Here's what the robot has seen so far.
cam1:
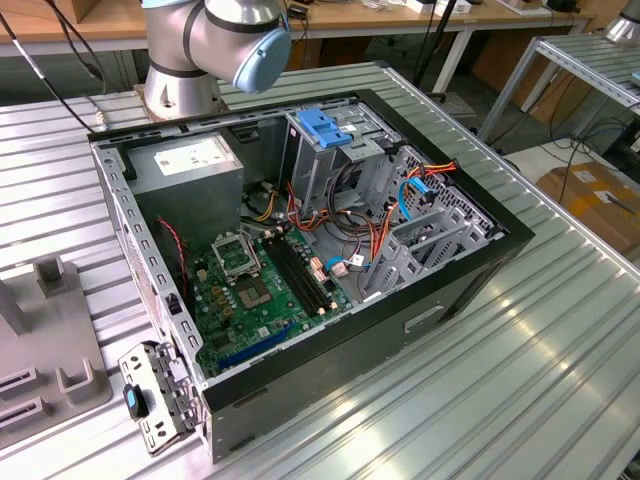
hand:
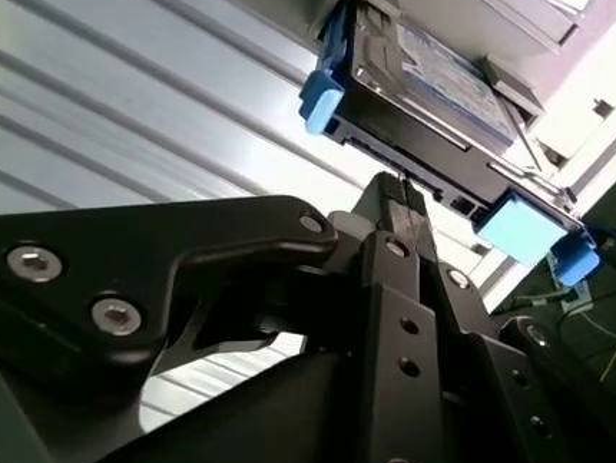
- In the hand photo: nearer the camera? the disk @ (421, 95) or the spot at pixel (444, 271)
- the spot at pixel (444, 271)
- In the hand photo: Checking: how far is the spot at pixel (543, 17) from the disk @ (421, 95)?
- 138 millimeters
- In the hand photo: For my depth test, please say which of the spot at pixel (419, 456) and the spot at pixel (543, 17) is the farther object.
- the spot at pixel (543, 17)
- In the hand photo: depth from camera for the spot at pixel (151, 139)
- 367 millimeters
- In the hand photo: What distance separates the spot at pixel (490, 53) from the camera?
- 311 millimeters
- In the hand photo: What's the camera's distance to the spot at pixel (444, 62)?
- 270 millimeters
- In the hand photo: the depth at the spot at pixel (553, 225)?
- 194 millimeters
